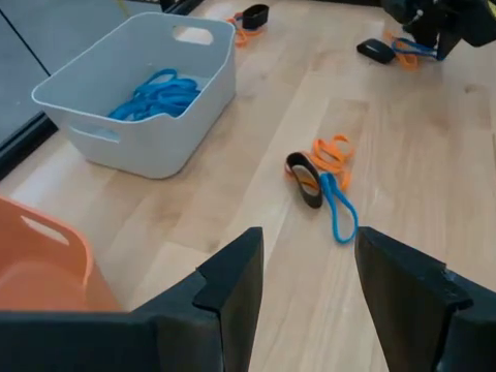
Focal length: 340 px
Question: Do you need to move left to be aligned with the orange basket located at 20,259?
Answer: Yes.

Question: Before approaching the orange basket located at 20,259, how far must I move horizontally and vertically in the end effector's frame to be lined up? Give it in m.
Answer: Left 0.227 meters, then down 0.095 meters.

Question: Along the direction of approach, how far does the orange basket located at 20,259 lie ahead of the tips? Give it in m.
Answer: Approx. 0.143 meters.

